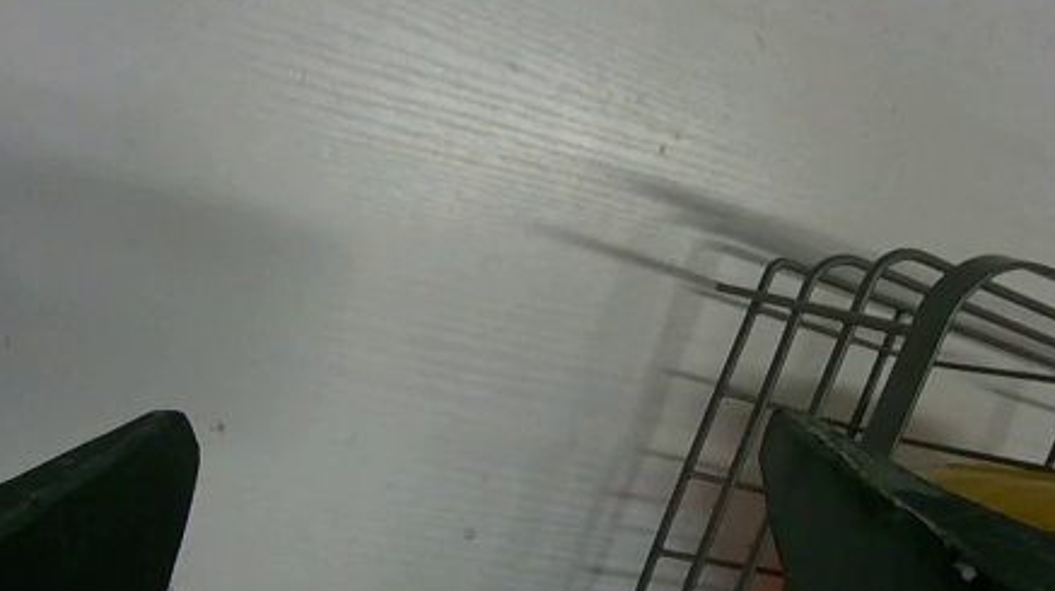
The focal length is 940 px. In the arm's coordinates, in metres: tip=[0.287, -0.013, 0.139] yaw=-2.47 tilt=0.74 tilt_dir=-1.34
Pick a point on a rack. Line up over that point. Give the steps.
Rack: pixel (904, 353)
Spot straight below the gripper: (315, 276)
Gap right in the picture: about 0.124 m
Gap up in the picture: about -0.011 m
Picture right, in the arm's axes = (cos(yaw), sin(yaw)) = (cos(-2.47), sin(-2.47)) = (-0.783, -0.622)
Picture up, in the arm's axes = (-sin(yaw), cos(yaw)) = (0.622, -0.783)
Move = gap right * picture right + gap up * picture up = 0.124 * (-0.783, -0.622) + (-0.011) * (0.622, -0.783) = (-0.104, -0.069) m
New position = tip + move = (0.287, -0.013) + (-0.104, -0.069) = (0.183, -0.082) m
Length of the move = sqrt((-0.104)^2 + (-0.069)^2) = 0.125 m
Lined up before moving (within 0.02 m)? 0.125 >= 0.02, so no
